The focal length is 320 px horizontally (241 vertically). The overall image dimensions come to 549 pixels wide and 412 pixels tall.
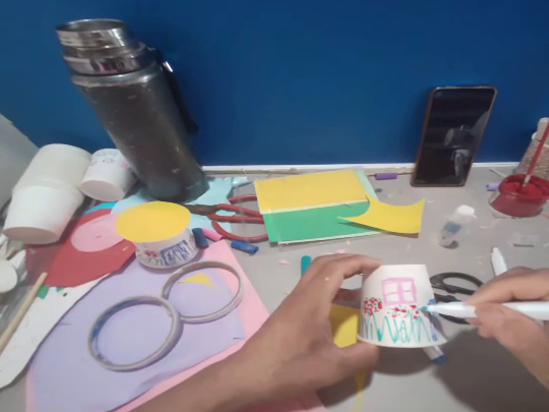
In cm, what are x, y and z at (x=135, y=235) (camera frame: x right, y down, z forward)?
(-12.9, 3.9, 31.6)

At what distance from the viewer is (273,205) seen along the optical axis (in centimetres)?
42.7

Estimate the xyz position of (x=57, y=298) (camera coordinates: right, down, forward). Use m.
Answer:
(-0.225, 0.131, 0.352)

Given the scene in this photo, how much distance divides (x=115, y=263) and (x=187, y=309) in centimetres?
11.6

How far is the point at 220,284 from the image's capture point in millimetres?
341

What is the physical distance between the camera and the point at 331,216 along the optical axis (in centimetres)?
40.1

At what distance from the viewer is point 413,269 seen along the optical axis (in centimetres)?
23.6

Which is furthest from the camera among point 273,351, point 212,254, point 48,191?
point 48,191

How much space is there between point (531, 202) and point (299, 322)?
381mm

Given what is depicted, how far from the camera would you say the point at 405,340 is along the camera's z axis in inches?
8.07

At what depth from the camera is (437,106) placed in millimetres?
390

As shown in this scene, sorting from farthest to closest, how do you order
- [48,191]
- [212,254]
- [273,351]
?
[48,191] > [212,254] > [273,351]

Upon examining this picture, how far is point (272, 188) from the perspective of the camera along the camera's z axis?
45.2 cm

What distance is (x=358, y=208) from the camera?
410 millimetres

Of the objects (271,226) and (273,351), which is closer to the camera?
(273,351)

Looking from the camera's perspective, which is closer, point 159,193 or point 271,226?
point 271,226

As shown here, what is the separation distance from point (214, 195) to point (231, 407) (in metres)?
0.333

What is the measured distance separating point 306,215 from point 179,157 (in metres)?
0.179

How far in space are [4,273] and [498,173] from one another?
2.174 feet

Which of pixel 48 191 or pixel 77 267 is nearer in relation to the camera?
pixel 77 267

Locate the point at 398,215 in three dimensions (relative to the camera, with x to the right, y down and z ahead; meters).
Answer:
(0.159, 0.016, 0.396)

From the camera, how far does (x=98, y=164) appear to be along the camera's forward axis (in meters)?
0.456

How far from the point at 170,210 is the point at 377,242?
0.775ft
